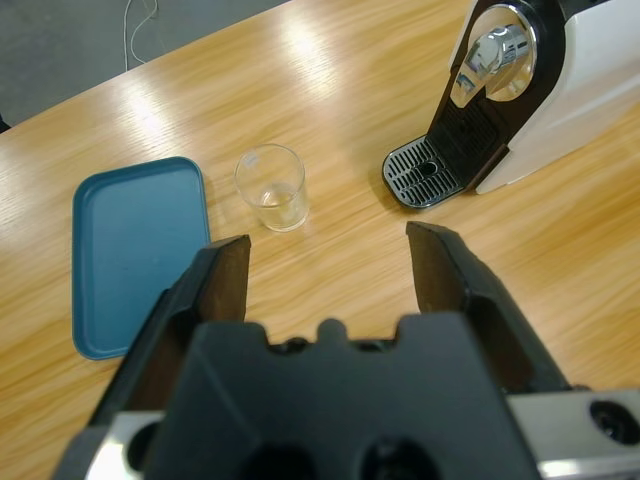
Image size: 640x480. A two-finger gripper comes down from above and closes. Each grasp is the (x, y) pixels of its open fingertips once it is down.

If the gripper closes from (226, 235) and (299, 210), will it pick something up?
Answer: No

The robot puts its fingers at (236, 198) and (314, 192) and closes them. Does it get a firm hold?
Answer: Yes

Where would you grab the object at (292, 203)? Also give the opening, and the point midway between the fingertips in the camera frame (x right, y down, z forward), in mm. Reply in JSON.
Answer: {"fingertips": [[234, 198], [309, 166]], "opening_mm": 90, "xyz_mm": [-61, -86, 332]}

